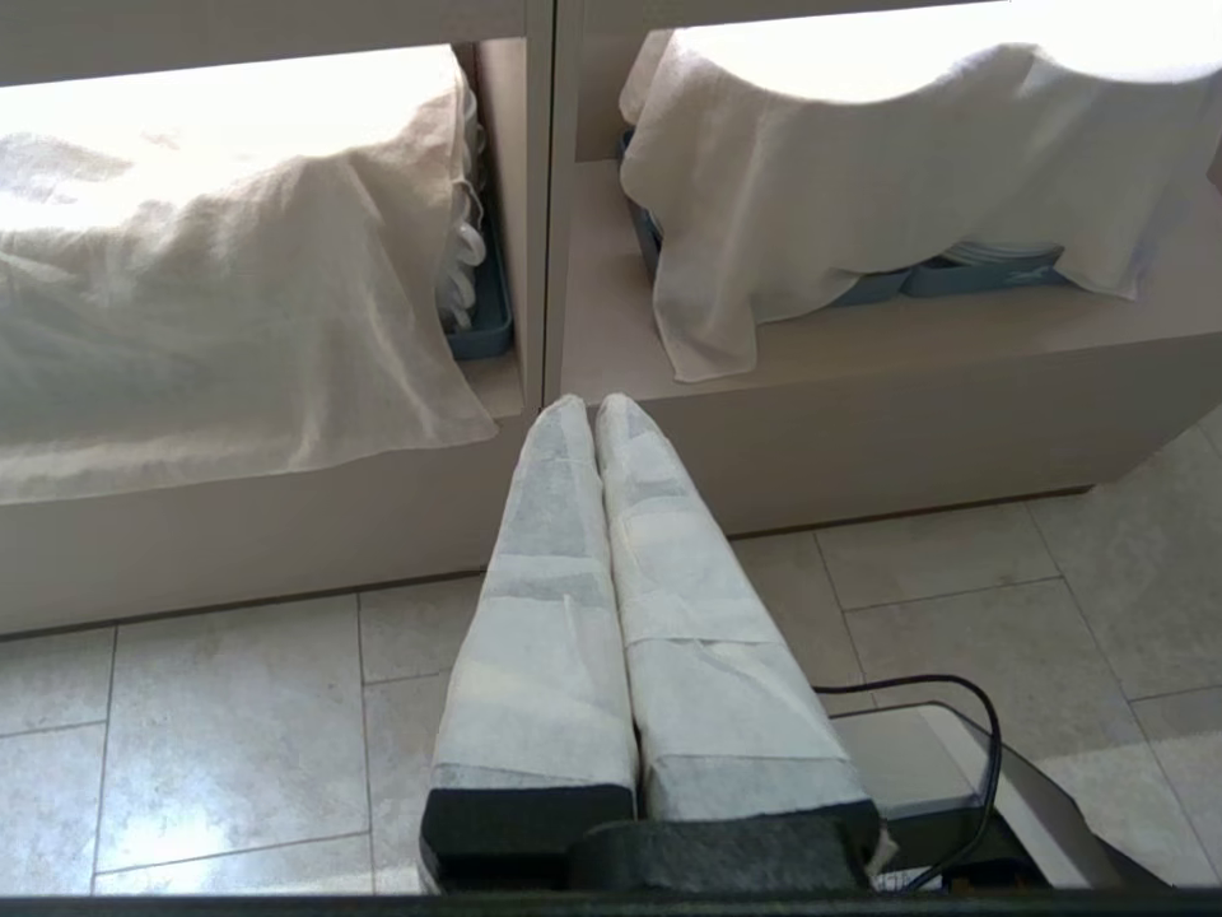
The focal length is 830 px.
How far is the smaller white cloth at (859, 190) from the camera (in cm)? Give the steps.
Real size: about 52.0 cm
Opposite edges: (644, 209), (1212, 160)
Size in pixels = sqrt((1212 - 644)^2 + (209 - 160)^2) = 570 px
Distance = focal length * real size / size in pixels = 830 * 52.0 / 570 = 75.7 cm
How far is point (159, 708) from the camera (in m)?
1.080
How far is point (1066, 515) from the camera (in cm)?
122.3
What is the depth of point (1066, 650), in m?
1.144
